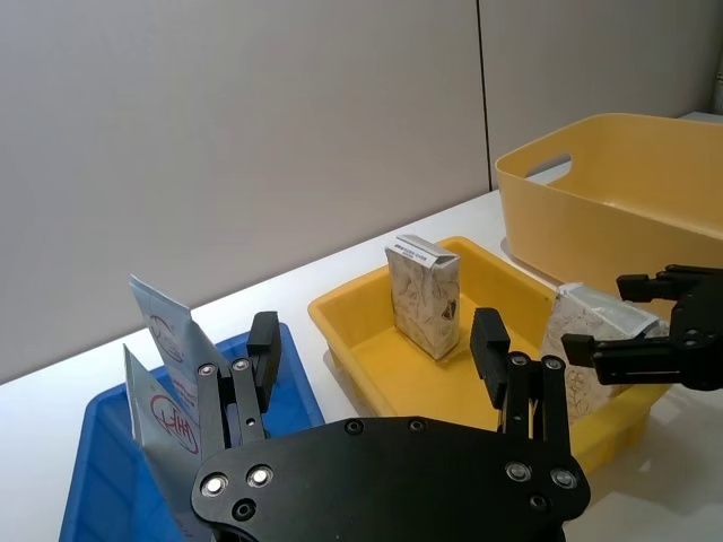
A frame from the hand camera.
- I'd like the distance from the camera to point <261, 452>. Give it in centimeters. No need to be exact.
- 12 centimeters
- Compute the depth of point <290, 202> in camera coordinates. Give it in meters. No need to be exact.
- 0.58 meters
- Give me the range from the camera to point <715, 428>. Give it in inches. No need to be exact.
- 13 inches
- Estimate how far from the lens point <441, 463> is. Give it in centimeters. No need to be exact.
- 12 centimeters
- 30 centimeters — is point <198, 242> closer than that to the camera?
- No
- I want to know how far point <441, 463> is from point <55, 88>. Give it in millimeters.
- 486 millimeters
